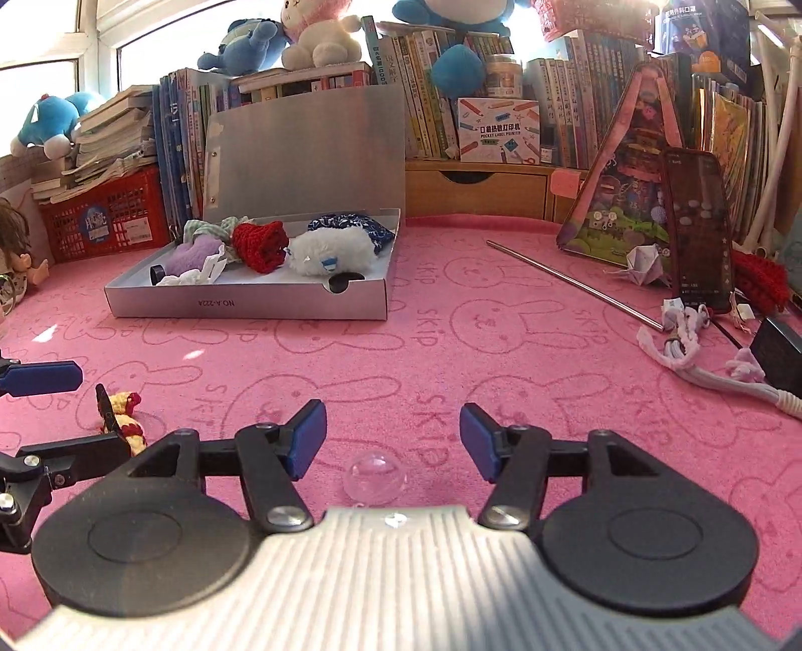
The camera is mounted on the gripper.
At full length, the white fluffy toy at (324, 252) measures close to 87mm.
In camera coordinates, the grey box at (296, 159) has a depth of 484mm.
